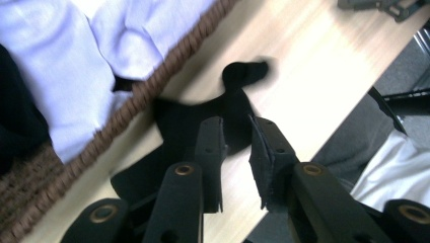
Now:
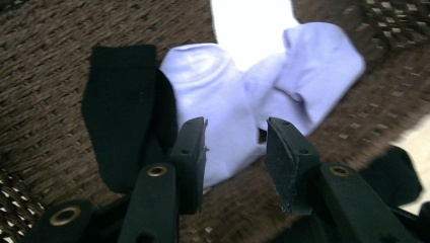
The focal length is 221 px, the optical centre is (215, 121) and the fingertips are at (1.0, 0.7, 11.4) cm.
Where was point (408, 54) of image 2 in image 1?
out of view
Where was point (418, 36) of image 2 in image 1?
out of view
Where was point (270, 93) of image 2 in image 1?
[122, 36]
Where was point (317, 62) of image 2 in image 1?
out of view
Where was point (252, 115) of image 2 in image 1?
[106, 64]
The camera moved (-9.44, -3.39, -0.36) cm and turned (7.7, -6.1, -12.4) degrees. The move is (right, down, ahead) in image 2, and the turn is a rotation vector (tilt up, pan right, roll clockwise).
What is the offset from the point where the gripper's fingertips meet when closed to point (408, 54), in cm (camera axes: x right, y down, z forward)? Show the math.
Same point in image 1: out of view, so can't triangulate
Depth by eye ≈ 19.6 cm
Right of the camera ≈ 17.3 cm
Down from the camera ≈ -6.1 cm
Offset = (right, down, depth) - fingertips = (17.3, -6.1, 19.6) - (1.0, 0.7, 11.4) = (16.3, -6.8, 8.2) cm
If I closed now, would that point be between the fingertips? no
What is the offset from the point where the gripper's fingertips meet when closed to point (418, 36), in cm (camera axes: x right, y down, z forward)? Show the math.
Same point in image 1: out of view, so can't triangulate
Depth by eye ≈ 19.9 cm
Right of the camera ≈ 18.5 cm
Down from the camera ≈ -7.7 cm
Offset = (right, down, depth) - fingertips = (18.5, -7.7, 19.9) - (1.0, 0.7, 11.4) = (17.5, -8.4, 8.5) cm
If I closed now, would that point be between the fingertips? no
